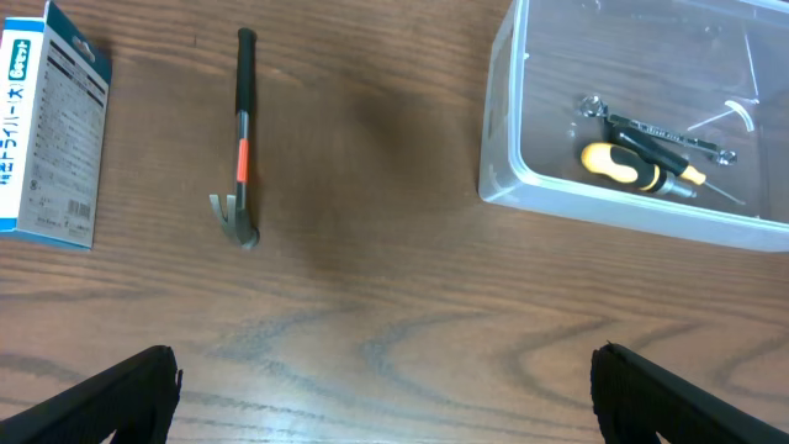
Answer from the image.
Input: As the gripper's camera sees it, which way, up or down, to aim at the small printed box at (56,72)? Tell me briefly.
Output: Up.
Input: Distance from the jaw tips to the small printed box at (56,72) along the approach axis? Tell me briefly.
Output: Roughly 7.8 in ahead of the tips.
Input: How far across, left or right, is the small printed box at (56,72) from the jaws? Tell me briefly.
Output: 8.6 in to the left to line up with the small printed box at (56,72).
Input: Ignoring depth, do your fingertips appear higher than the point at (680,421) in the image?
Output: Yes.
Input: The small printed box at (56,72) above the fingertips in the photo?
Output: Yes.
